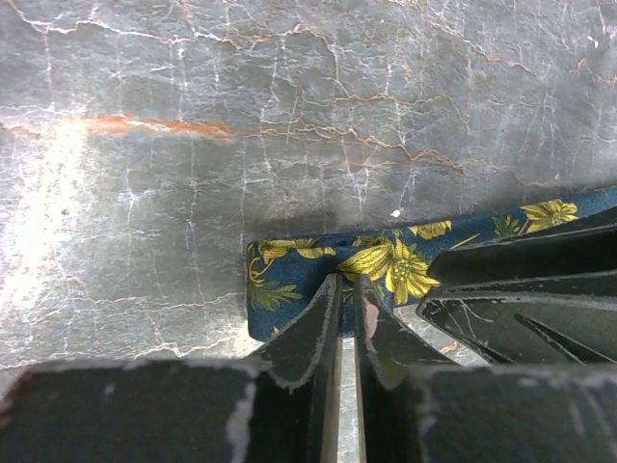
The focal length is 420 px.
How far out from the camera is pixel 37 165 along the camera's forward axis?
0.466ft

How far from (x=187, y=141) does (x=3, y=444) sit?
0.437 feet

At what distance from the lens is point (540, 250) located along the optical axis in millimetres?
147

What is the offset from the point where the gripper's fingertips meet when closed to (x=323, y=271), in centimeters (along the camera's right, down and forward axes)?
(-0.8, -0.4, 0.9)

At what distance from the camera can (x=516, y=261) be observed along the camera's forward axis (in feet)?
0.50

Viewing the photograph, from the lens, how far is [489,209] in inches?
8.15

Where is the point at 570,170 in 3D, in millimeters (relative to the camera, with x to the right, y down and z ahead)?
(149, -35, 222)

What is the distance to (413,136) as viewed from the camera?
0.18m

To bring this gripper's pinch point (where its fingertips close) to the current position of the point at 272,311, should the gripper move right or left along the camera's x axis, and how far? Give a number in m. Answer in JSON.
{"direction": "left", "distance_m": 0.027}

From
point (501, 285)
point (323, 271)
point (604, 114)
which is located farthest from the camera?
point (604, 114)

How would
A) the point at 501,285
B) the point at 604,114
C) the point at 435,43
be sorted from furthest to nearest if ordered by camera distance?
1. the point at 604,114
2. the point at 435,43
3. the point at 501,285

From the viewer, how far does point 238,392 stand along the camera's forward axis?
0.109 ft

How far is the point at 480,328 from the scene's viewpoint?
0.474 feet

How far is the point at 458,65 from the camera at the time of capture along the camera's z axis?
0.611 feet

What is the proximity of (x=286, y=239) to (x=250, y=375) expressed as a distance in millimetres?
135

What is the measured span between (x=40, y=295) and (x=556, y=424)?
162 millimetres

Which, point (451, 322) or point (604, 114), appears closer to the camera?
point (451, 322)

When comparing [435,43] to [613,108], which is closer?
[435,43]

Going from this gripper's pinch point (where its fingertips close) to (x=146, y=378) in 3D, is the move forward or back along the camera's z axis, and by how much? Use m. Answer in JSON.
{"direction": "back", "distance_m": 0.114}

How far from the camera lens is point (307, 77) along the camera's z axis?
0.541 feet

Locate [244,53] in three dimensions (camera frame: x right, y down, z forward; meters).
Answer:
(-0.023, -0.065, 0.156)

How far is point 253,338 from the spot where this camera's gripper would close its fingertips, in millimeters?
47

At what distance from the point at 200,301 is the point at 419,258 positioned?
9.3 cm

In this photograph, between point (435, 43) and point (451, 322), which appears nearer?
point (451, 322)

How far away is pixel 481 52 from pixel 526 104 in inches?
1.54

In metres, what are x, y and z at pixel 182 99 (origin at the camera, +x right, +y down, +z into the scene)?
(-0.044, -0.046, 0.152)

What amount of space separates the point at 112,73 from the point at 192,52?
0.088ft
